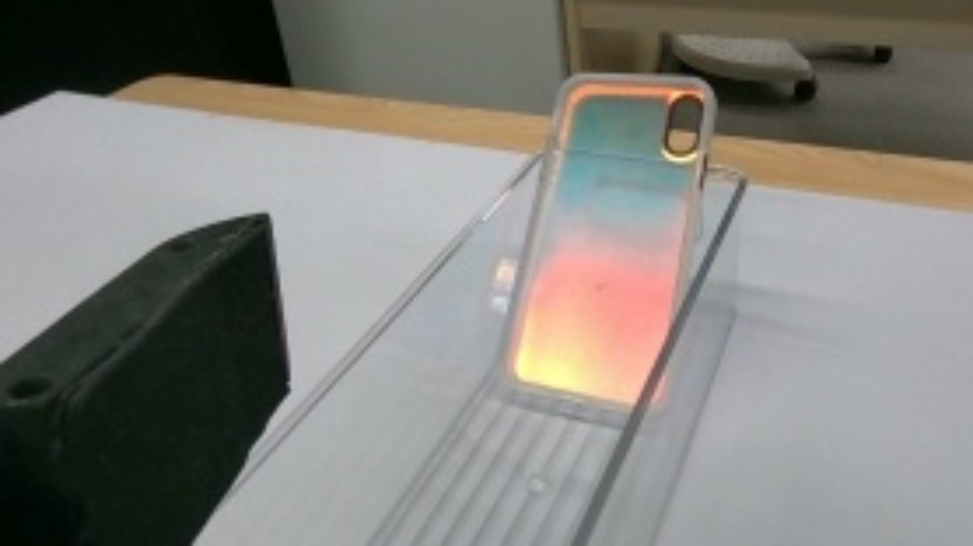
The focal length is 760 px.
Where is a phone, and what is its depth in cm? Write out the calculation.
Position in the image: (603, 271)
Edge pixels: (574, 394), (648, 77)
Apparent size = √((648 - 574)² + (394 - 77)²) = 326 px
Physical size ≈ 14.3 cm
Depth = focal length · physical size / apparent size = 760 · 14.3 / 326 = 33.3 cm
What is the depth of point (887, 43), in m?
1.386
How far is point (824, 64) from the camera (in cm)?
211.0
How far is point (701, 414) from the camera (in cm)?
30.4
